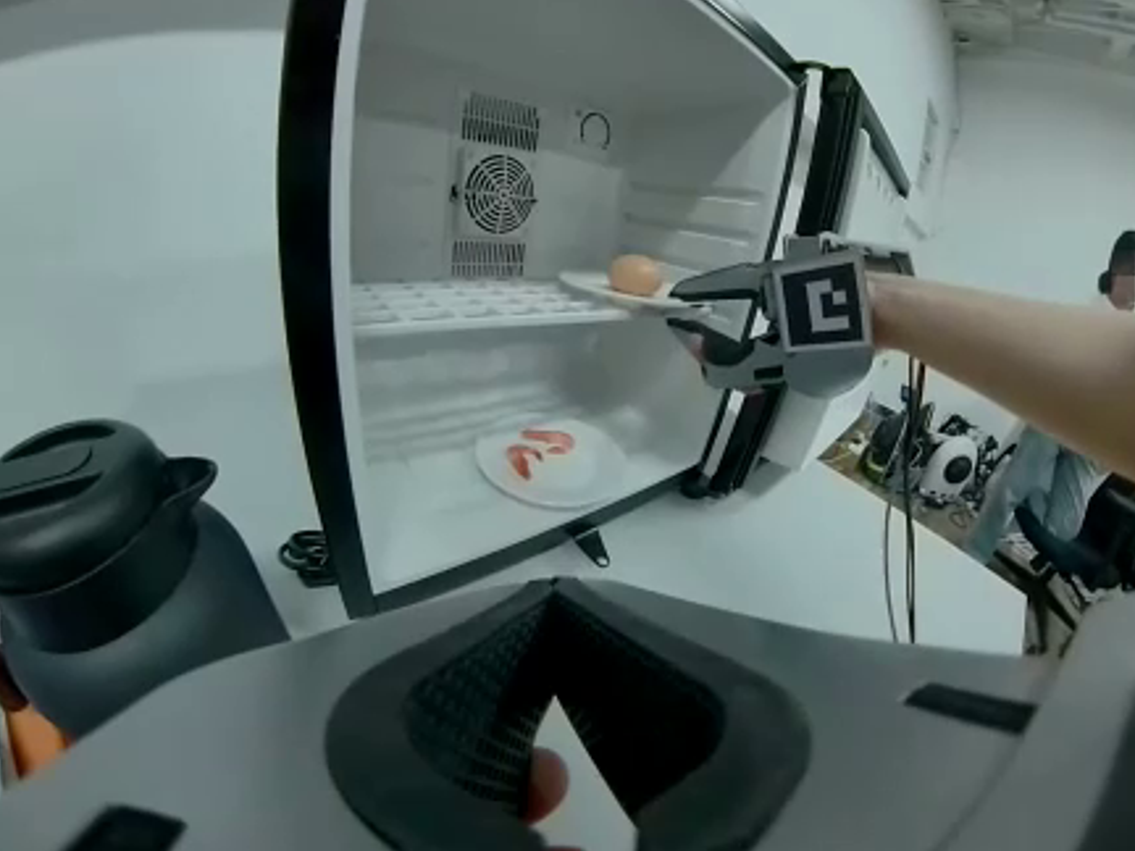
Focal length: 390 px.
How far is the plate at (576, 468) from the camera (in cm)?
41.1
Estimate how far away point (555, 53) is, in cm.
30.4
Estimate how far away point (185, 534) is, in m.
0.127
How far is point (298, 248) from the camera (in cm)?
14.8
